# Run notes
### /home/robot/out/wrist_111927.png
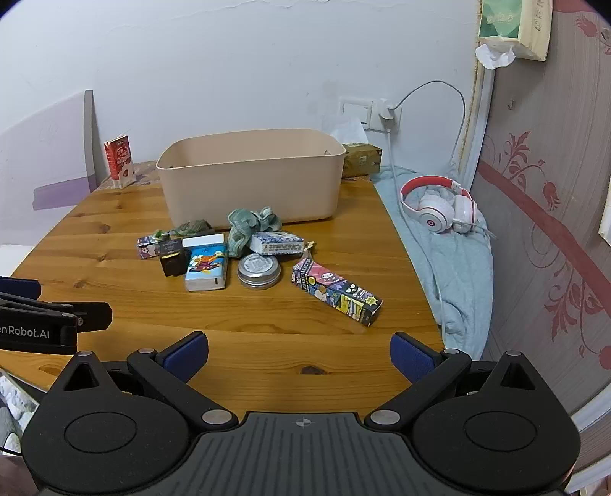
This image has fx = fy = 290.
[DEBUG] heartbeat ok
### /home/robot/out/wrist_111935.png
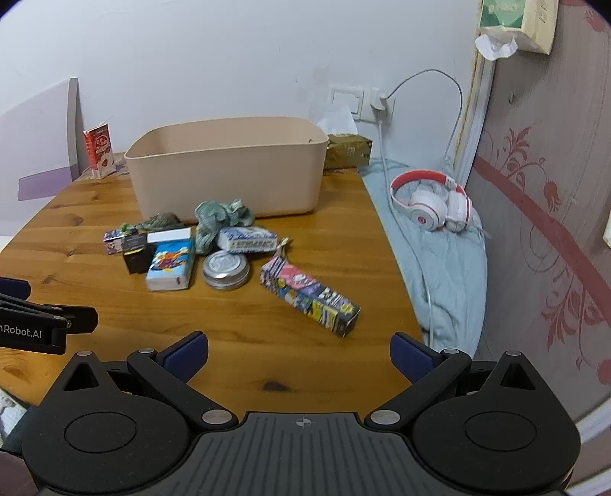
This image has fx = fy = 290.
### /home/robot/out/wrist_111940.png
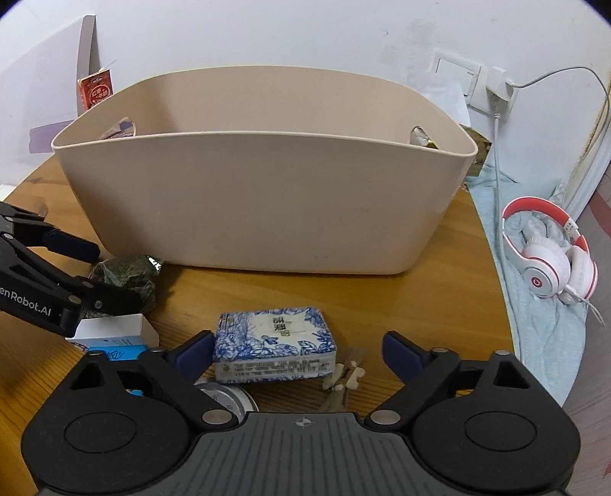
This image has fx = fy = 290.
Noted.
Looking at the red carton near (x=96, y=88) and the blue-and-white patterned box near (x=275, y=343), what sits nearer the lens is the blue-and-white patterned box.
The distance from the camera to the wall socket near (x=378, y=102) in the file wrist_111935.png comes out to 0.58 metres.
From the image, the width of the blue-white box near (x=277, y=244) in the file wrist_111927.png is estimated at 0.03 metres.
